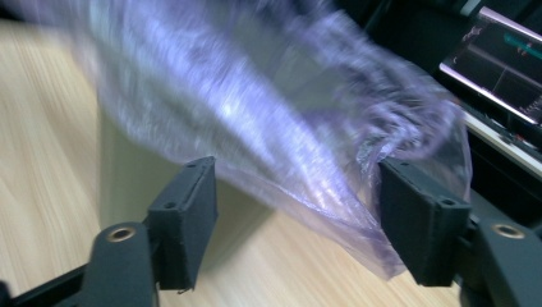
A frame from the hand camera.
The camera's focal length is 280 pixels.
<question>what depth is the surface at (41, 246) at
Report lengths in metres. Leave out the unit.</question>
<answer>0.23</answer>
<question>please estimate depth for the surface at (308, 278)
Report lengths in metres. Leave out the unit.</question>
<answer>0.33</answer>
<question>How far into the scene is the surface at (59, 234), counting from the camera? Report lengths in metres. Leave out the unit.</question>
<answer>0.24</answer>
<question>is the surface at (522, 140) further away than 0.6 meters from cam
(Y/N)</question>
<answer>Y.</answer>
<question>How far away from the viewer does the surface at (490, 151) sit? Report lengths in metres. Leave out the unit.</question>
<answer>1.68</answer>
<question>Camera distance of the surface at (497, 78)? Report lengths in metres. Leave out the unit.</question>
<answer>1.52</answer>
